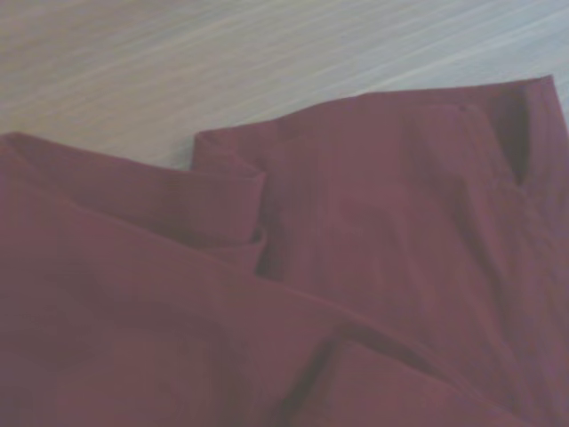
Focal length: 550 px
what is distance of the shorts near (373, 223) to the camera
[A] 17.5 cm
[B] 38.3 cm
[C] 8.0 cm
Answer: [A]
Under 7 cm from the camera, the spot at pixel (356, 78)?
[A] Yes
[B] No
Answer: [B]
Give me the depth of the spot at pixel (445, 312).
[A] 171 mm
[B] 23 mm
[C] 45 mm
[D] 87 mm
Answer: [A]
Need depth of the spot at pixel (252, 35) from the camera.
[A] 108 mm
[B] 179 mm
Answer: [B]
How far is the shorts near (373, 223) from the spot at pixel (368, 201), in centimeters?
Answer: 0.7 cm
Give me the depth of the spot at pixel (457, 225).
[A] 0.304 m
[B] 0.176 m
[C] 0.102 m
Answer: [B]
